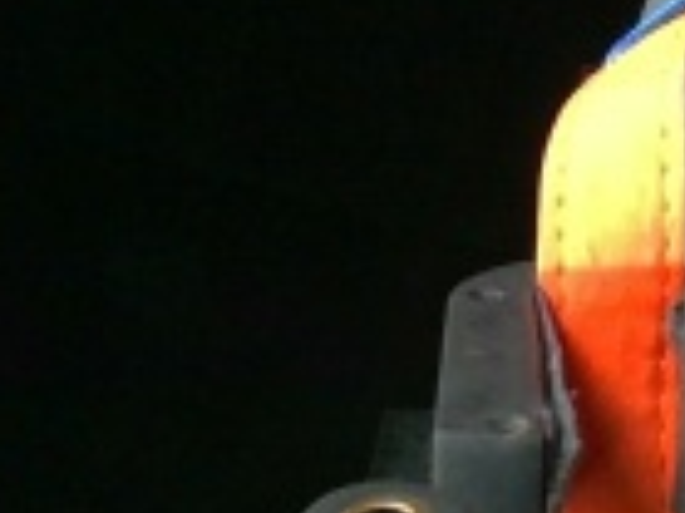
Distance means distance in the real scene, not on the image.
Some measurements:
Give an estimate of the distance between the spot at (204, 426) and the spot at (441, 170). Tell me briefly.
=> approx 0.43 metres
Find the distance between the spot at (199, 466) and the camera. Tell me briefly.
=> About 1.37 metres from the camera.
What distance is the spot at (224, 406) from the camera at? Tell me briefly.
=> Maybe 1.36 metres.
